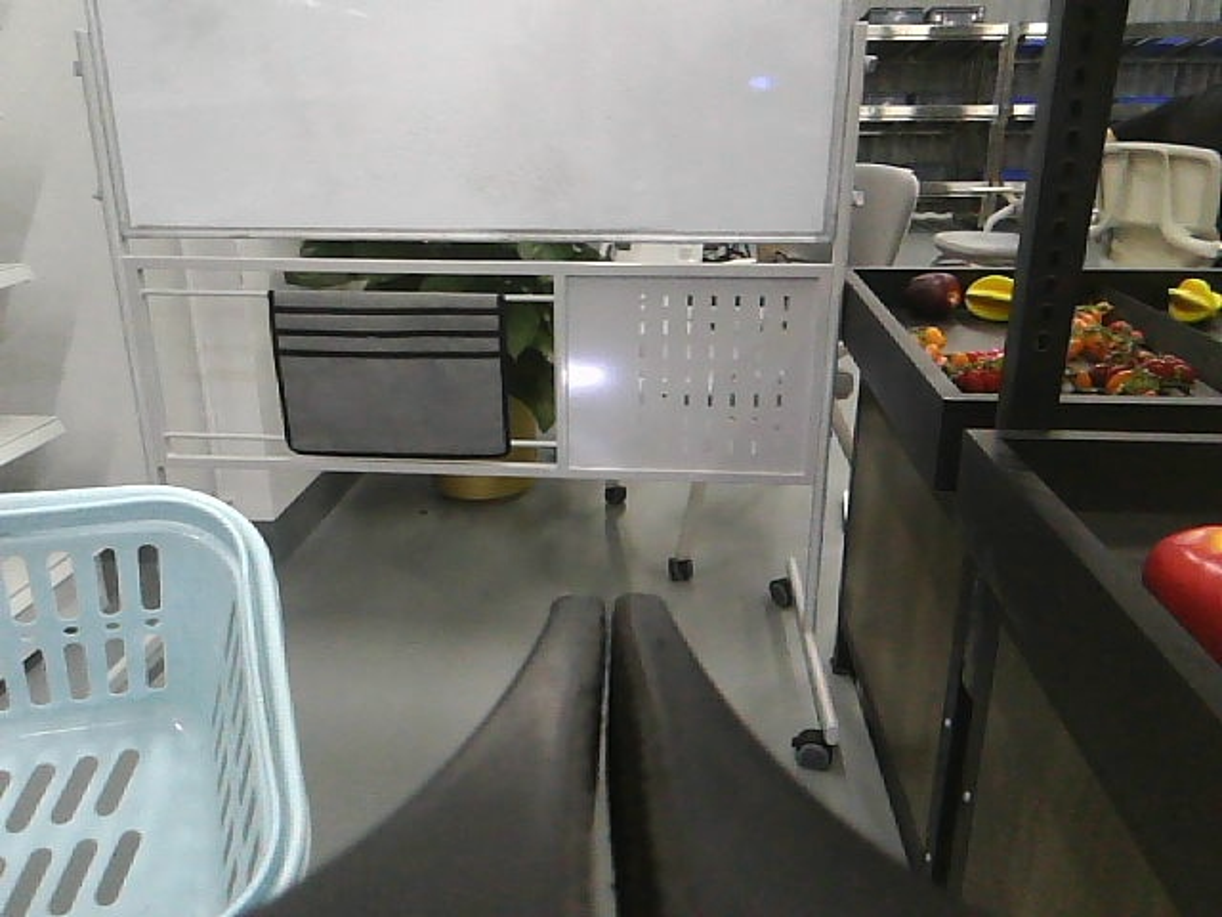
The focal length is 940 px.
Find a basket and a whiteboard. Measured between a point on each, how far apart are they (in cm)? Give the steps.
Basket: pixel (155, 791), depth ≈ 41.5 cm
Whiteboard: pixel (608, 119), depth ≈ 145.3 cm
Difference across the image ≈ 66.6 cm
Depth difference = 145.3 - 41.5 = 103.8 cm
Straight-line distance = √(difference across the image² + depth difference²) = √(66.6² + 103.8²) = 123.3 cm
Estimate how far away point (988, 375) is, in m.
1.158
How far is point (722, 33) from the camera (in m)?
1.398
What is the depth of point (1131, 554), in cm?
78.0
